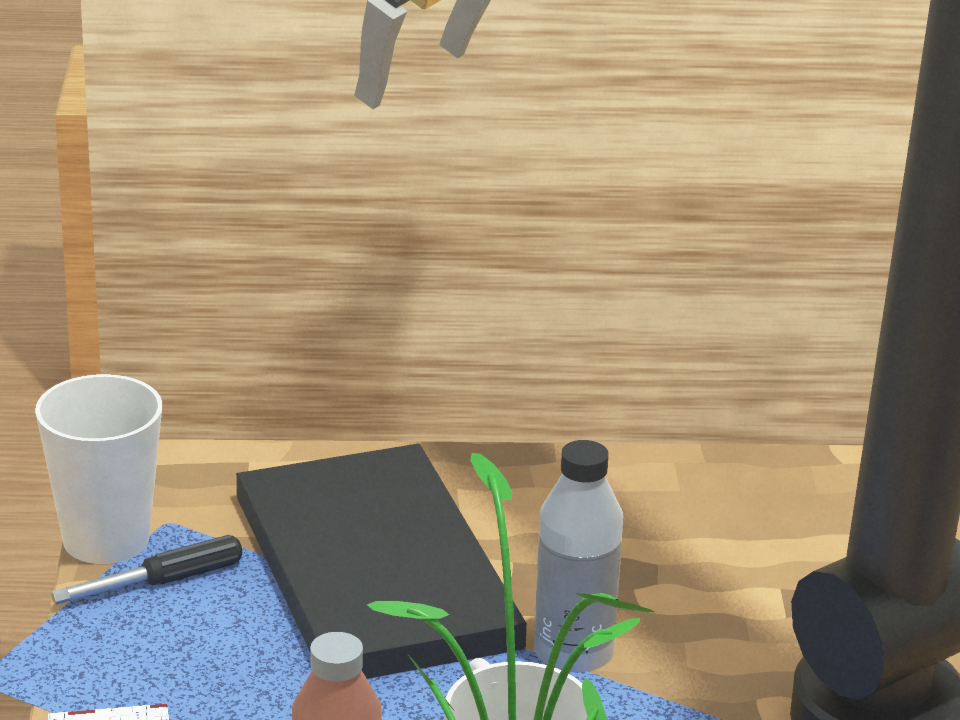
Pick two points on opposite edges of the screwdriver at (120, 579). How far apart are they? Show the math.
Real size ≈ 13.6 cm
Endpoints: (52, 598), (241, 546)
Apparent size = √((241 - 52)² + (598 - 546)²) = 196 px
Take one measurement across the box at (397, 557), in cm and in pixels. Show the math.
Real size ≈ 14.2 cm
Endpoints: (276, 580), (478, 542)
Apparent size = √((478 - 276)² + (580 - 542)²) = 206 px
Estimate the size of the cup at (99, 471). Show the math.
Real size ≈ 13.0 cm
Endpoints: (99, 375), (99, 563)
Apparent size = 563 - 375 = 188 px
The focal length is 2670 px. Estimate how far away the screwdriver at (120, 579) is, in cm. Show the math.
Depth = focal length × real size / apparent size = 2670 × 13.6 / 196 = 185.3 cm
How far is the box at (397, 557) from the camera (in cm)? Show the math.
Depth = focal length × real size / apparent size = 2670 × 14.2 / 206 = 184.0 cm
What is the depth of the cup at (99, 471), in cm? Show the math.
Depth = focal length × real size / apparent size = 2670 × 13.0 / 188 = 184.6 cm
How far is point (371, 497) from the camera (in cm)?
188.8
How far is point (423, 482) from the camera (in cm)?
190.7
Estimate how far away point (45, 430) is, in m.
1.796
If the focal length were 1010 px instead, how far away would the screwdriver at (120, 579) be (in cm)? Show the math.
Depth = focal length × real size / apparent size = 1010 × 13.6 / 196 = 70.1 cm
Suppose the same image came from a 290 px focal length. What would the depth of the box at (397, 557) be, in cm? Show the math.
Depth = focal length × real size / apparent size = 290 × 14.2 / 206 = 20.0 cm
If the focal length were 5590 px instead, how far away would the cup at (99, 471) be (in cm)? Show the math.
Depth = focal length × real size / apparent size = 5590 × 13.0 / 188 = 386.5 cm
